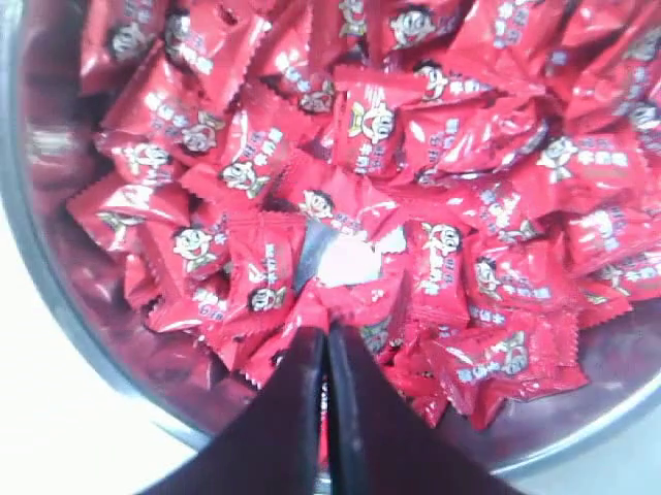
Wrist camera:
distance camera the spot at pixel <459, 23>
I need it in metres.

0.147 m.

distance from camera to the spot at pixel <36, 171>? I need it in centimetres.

15.2 cm.

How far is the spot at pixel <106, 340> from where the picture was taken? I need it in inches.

6.6 in.

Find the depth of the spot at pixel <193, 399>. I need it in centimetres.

18.1 cm.

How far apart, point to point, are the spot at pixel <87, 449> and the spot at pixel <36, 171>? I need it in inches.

5.4 in.

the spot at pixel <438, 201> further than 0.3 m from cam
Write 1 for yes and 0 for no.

0

